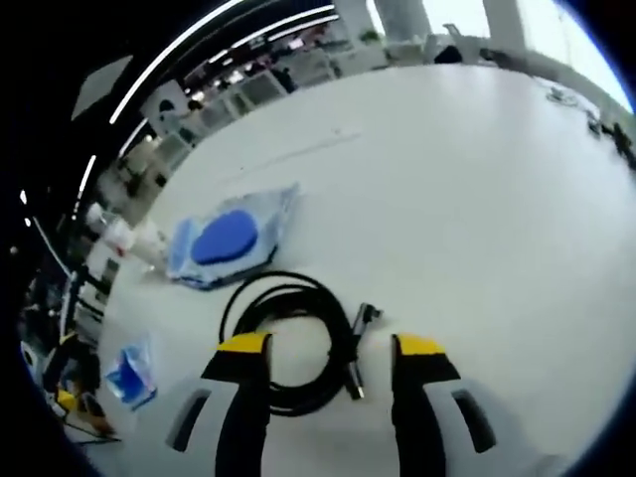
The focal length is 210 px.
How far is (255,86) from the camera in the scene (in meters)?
1.481

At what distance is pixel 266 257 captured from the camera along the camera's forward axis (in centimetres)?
19.0

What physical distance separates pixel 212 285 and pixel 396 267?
0.650ft

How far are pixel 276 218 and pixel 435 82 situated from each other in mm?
560

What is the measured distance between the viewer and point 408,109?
0.316 meters

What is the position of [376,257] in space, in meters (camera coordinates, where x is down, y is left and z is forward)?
(0.013, -0.040, 0.173)

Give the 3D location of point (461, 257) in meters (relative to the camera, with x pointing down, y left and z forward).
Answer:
(0.013, -0.108, 0.145)

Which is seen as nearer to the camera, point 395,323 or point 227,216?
point 395,323

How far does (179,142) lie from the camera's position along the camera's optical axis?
6.672ft

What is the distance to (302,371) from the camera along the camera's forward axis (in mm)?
134

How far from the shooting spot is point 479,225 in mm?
154

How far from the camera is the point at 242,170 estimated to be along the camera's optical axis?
369mm

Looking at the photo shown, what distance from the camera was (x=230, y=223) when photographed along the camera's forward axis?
0.249m

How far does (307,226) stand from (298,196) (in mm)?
56

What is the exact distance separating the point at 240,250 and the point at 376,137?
0.246 m

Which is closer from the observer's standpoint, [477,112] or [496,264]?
[496,264]

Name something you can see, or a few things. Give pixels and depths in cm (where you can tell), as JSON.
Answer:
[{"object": "white table", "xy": [477, 199], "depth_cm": 16.9}, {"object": "coiled black cable", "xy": [288, 343]}, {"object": "clear pouch", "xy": [227, 238]}]
